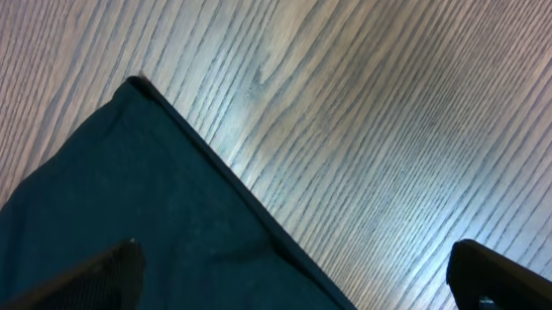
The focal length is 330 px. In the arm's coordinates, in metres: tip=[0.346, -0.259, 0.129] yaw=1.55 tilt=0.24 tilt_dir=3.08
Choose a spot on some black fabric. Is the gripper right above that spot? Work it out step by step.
Black fabric: pixel (135, 182)
Where the gripper would land: (294, 149)
Error right in the picture ≈ -0.114 m
Error up in the picture ≈ -0.024 m
Picture right, in the arm's axes = (cos(yaw), sin(yaw)) = (cos(1.55), sin(1.55)) = (0.021, 1.000)
Picture up, in the arm's axes = (-sin(yaw), cos(yaw)) = (-1.000, 0.021)
Move = error right * picture right + error up * picture up = -0.114 * (0.021, 1.000) + (-0.024) * (-1.000, 0.021) = (0.022, -0.115) m
Target = tip + move = (0.346, -0.259) + (0.022, -0.115) = (0.368, -0.374) m
Length of the move = sqrt(0.022^2 + (-0.115)^2) = 0.117 m
Lined up (within 0.02 m)? 0.117 >= 0.02, so no
